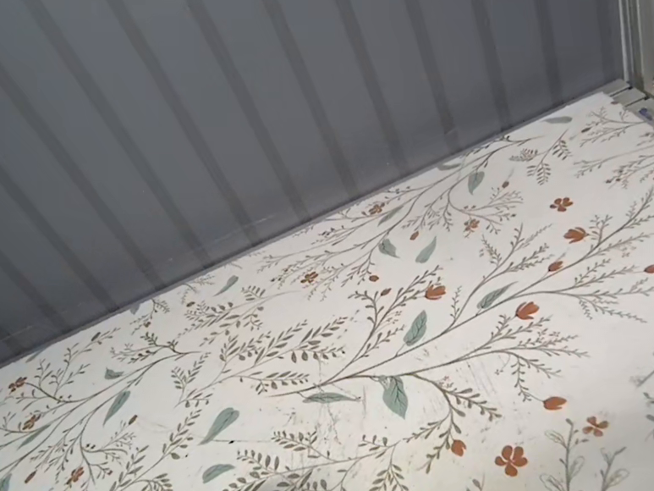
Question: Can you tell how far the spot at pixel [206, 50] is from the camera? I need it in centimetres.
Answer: about 53.7 centimetres

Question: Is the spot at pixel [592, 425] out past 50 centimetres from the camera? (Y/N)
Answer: N

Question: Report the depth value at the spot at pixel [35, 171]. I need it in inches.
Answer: about 22.8 inches

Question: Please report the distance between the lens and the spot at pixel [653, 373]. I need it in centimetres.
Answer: about 27.4 centimetres

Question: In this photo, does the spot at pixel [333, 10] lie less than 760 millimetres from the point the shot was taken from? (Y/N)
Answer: Y

